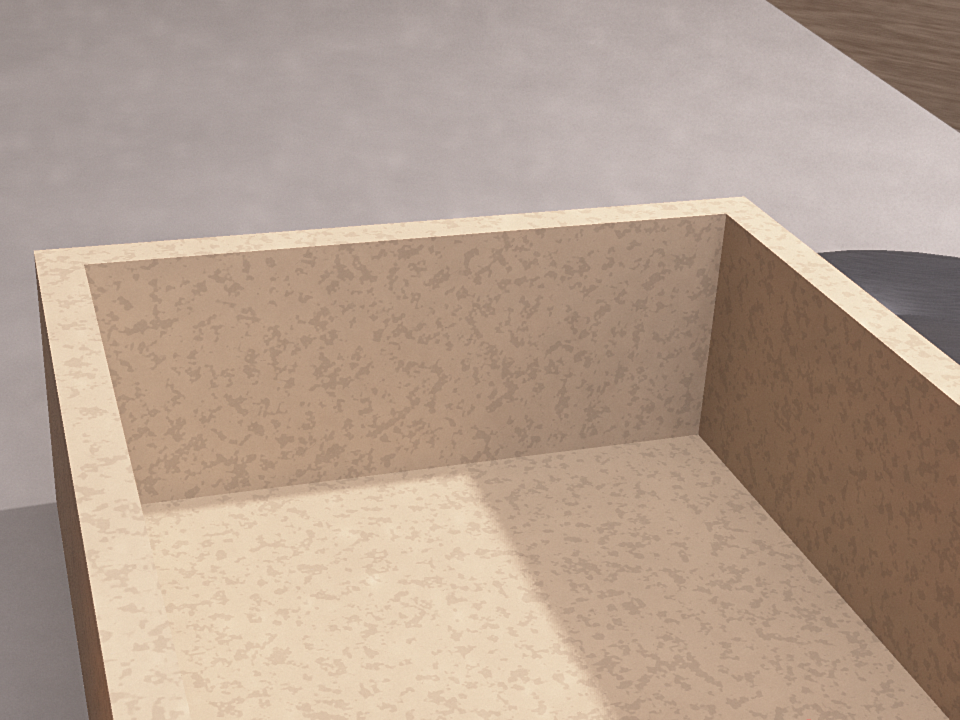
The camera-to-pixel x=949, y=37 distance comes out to 134.8 in.
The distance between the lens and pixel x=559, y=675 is 14.3 in.
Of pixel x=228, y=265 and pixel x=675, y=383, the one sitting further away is pixel x=675, y=383.
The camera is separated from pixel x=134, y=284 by 15.4 in.
